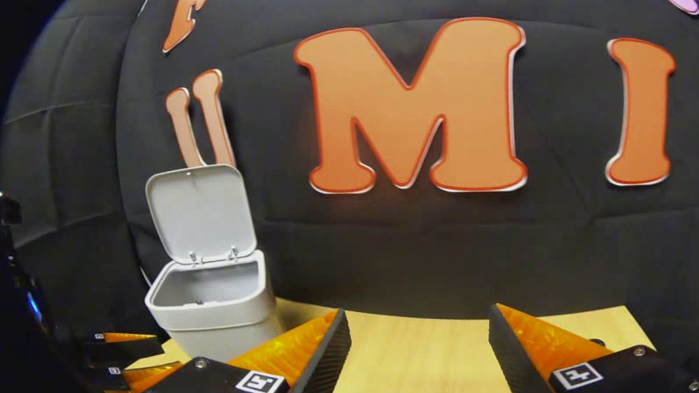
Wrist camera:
which nearer point <443, 222> or point <262, 173> = point <443, 222>
point <443, 222>–point <591, 63> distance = 0.417 metres
point <565, 212>-point <204, 70> closer to camera = point <565, 212>
sensor-to-point <325, 248> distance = 0.609 metres
depth separation point <591, 63> to point <447, 302> = 0.287 metres
